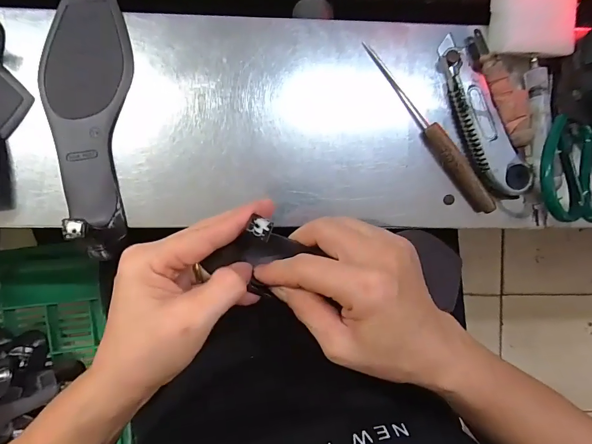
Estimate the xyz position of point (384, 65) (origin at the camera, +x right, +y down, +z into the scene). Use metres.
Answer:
(0.086, -0.152, 0.348)

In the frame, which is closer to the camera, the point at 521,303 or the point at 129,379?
the point at 129,379

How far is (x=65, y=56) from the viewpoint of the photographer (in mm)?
325

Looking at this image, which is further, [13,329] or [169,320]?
[13,329]

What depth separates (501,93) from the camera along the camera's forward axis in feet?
1.11

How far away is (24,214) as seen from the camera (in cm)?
33.3

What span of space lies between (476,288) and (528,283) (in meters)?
0.26

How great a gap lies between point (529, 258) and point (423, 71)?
4.067 ft

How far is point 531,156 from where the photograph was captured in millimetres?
345

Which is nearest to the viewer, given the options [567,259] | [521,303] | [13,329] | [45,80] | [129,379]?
[129,379]

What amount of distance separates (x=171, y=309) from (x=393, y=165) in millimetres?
246

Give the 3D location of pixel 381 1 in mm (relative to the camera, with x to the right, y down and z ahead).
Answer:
(88, -228, 370)

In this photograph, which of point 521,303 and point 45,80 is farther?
point 521,303

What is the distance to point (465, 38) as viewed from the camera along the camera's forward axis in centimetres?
36.2

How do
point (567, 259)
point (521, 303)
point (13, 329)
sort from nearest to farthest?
point (13, 329)
point (567, 259)
point (521, 303)

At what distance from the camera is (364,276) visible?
0.20m

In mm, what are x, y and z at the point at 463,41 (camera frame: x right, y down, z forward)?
(170, -182, 362)

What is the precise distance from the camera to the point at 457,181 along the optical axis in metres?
0.35

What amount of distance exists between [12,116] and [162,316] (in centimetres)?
26.2

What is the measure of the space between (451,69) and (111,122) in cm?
32.6

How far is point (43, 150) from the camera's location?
1.071 ft

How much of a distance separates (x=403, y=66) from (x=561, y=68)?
15.8cm

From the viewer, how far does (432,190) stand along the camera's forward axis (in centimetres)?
35.8
